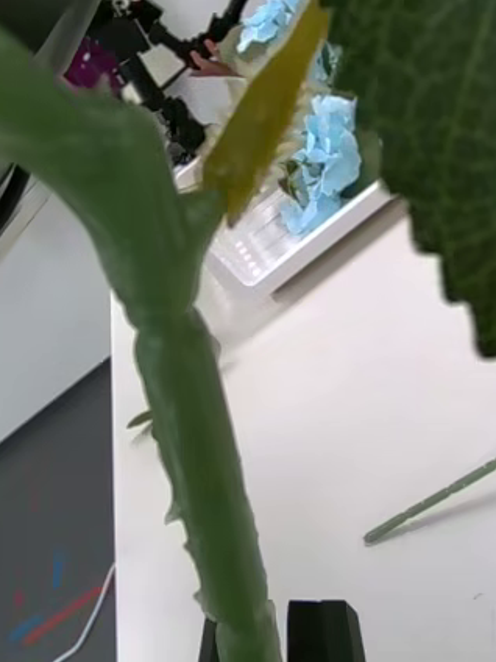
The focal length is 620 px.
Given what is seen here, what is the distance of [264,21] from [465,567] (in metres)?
0.693

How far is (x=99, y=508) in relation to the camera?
203.1 cm

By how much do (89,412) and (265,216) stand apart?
1.914m

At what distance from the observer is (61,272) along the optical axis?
98.10 inches

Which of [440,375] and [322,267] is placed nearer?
[440,375]

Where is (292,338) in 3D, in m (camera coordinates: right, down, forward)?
(0.043, 0.007, 0.599)

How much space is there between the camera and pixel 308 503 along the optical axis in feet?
1.438

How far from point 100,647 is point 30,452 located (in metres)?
1.197

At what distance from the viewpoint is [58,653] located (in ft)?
5.456

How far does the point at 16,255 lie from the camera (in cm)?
240.7

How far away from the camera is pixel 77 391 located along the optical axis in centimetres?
275.2

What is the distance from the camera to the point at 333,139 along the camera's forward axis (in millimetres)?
624

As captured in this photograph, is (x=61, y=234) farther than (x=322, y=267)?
Yes

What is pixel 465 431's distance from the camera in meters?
0.396

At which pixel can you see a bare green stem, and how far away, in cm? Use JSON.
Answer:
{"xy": [449, 489], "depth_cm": 37.2}

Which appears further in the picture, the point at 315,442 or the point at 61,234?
the point at 61,234

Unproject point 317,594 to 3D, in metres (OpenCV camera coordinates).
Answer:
(0.043, 0.163, 0.382)

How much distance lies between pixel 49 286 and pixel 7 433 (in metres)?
0.762
